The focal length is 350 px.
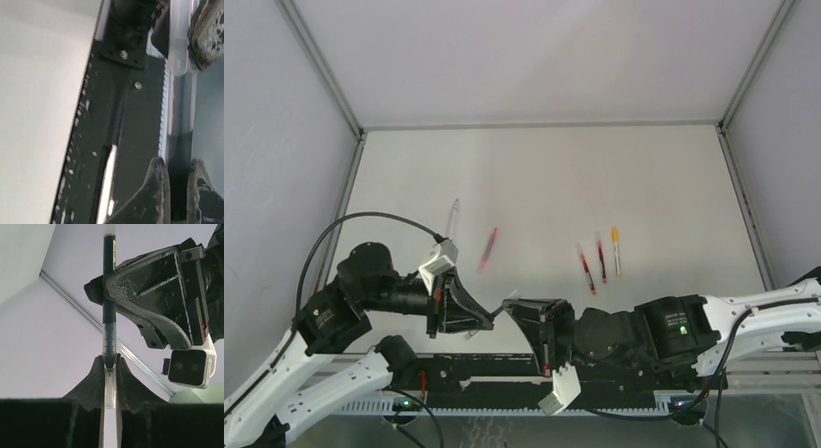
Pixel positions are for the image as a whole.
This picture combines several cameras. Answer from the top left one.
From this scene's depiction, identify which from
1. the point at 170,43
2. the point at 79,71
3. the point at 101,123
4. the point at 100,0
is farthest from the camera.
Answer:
the point at 100,0

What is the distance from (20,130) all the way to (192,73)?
364mm

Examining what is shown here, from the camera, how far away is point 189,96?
0.391ft

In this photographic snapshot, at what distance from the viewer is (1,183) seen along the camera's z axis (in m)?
0.417

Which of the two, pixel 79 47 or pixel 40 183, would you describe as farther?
pixel 79 47

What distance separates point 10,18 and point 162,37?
0.446m

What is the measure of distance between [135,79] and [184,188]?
0.439 metres

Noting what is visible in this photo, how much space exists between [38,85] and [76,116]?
0.210 ft

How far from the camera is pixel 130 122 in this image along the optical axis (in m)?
0.497

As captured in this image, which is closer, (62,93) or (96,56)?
(62,93)

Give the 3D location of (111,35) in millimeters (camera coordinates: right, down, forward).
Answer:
(2, -118, 555)

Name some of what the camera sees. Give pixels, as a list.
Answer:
- wider clear cap (184, 8)

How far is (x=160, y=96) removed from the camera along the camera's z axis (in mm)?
532

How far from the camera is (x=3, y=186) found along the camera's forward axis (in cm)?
41.6

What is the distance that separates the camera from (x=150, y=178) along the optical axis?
11.5 centimetres

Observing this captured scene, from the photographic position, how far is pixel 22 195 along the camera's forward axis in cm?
41.7

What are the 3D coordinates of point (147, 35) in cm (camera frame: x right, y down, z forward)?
(5.9, -12.5, 57.4)

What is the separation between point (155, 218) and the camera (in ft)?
0.267
